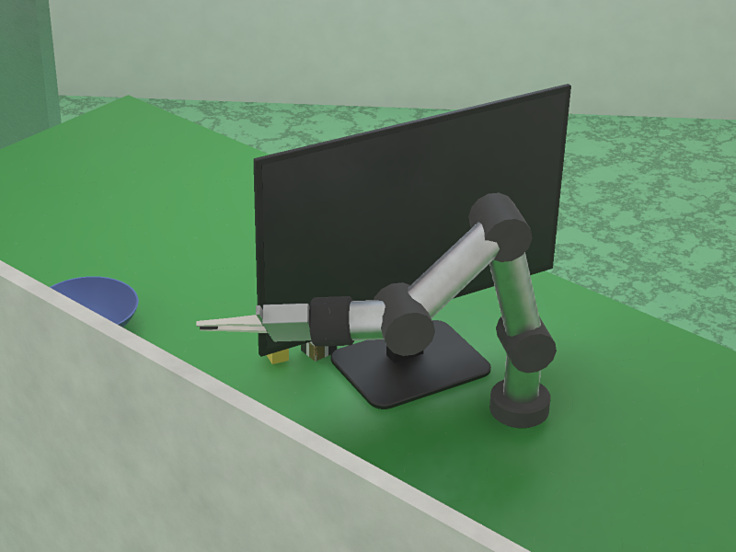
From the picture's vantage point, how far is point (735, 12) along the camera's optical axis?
15.051 ft

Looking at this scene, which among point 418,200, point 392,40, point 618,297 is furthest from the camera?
point 392,40

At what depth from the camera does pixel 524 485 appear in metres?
2.096

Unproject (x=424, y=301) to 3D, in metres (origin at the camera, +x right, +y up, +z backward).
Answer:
(0.076, -0.034, -1.969)

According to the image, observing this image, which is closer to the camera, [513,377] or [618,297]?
[513,377]

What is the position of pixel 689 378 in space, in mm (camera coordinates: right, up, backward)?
(513, -164, -2324)

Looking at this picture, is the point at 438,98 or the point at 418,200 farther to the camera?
the point at 438,98

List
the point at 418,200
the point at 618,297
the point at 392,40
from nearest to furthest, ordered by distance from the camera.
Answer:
the point at 418,200 < the point at 618,297 < the point at 392,40

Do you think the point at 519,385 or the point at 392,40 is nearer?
the point at 519,385

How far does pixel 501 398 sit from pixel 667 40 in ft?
8.915

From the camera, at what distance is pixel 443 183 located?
218.3cm

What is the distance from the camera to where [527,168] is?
88.77 inches

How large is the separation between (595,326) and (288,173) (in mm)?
684

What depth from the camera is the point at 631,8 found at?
4597mm

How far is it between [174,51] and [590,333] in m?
2.658

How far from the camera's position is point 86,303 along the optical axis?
8.051 feet

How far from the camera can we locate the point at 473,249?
6.582 ft

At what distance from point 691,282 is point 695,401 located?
5.596 feet

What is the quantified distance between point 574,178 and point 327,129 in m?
0.818

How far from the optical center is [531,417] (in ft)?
7.198

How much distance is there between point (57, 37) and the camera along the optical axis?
473.9 cm

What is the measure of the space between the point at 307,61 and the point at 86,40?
0.721 m

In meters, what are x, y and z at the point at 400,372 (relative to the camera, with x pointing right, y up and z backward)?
(0.052, -0.152, -2.307)
